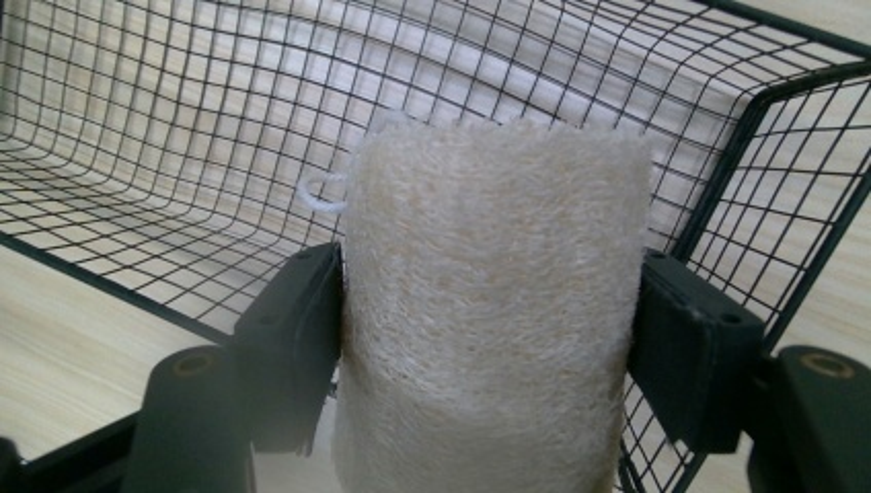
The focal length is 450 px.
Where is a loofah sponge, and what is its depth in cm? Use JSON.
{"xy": [498, 210], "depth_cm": 7.1}
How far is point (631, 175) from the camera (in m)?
0.074
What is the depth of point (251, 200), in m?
0.226
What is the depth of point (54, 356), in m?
0.274
